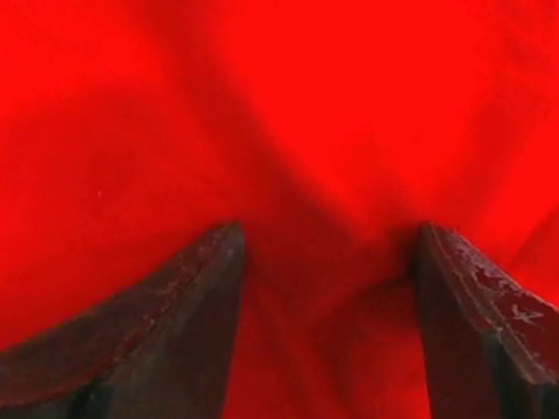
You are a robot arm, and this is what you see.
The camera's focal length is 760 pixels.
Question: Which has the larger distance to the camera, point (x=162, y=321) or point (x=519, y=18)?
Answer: Point (x=519, y=18)

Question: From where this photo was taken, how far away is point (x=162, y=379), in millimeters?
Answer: 90 mm

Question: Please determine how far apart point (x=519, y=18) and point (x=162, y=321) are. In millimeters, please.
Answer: 82 mm

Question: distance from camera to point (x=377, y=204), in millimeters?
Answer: 144 mm

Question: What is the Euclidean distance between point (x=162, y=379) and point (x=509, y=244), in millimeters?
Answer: 80 mm

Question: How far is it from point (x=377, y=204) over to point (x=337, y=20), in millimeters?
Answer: 36 mm

